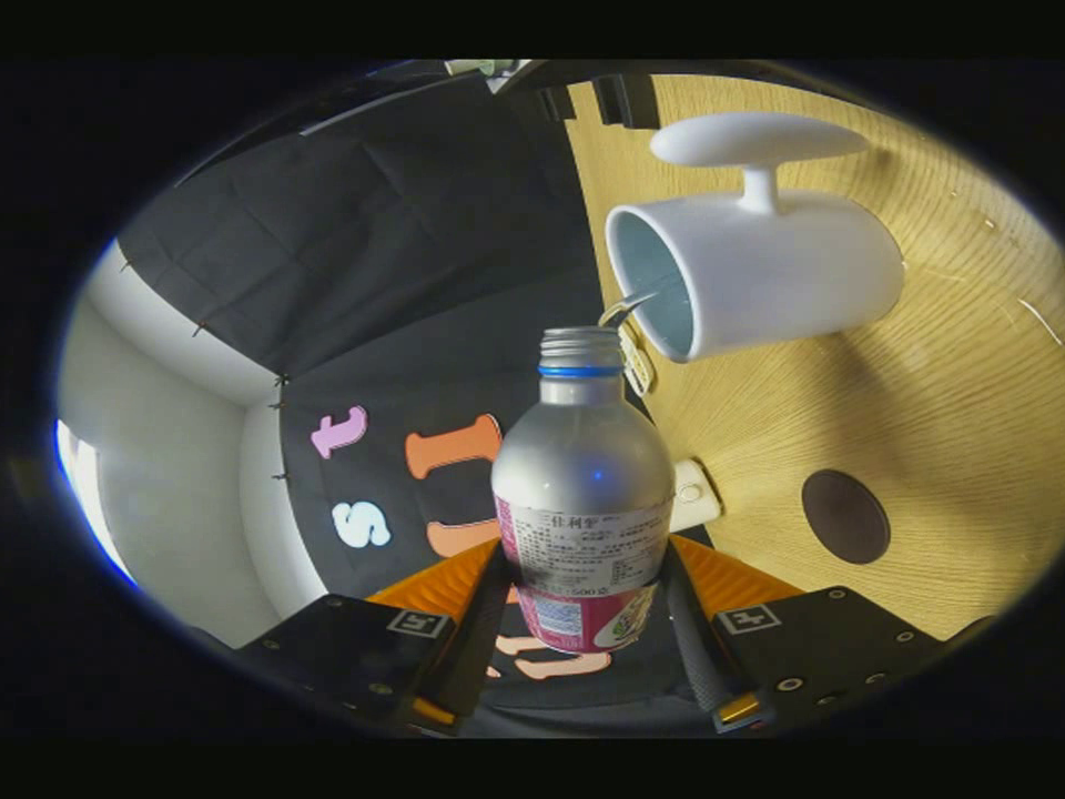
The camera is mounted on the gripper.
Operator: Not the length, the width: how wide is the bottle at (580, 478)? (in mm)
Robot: 57
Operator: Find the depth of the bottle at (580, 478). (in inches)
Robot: 3.9
